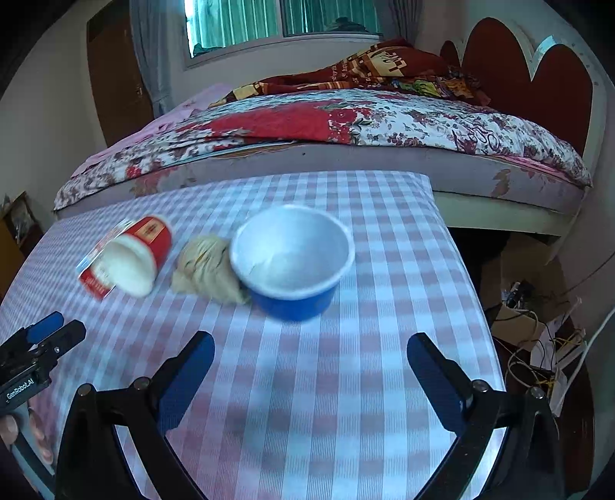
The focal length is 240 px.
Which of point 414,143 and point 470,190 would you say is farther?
point 470,190

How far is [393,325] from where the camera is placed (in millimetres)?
162

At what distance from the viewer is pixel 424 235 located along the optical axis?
22.6cm

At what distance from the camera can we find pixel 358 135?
36.4cm

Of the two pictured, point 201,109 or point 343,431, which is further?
point 201,109

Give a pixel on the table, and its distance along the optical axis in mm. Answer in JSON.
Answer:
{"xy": [403, 269], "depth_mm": 198}

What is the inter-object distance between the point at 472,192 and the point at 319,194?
36.8 cm

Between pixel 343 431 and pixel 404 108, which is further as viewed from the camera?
pixel 404 108

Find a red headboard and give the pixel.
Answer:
(537, 84)

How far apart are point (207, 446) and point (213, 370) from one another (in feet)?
0.19

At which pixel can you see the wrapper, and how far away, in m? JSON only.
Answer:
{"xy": [207, 269], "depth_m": 0.178}

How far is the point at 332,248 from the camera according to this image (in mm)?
170

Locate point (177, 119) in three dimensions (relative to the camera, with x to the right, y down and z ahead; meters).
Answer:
(-0.547, -0.599, 0.721)

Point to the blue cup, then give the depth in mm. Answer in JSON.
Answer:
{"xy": [292, 261], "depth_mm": 193}

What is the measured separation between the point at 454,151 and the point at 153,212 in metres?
0.57

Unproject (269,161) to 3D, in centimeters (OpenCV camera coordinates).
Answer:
(-7.5, -19.3, 40.6)

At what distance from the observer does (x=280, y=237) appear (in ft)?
0.59

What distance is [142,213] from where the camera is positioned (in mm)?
351

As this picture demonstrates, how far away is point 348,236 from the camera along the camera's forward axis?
162mm

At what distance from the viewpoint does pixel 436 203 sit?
0.46m

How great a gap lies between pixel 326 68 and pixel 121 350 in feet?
5.17
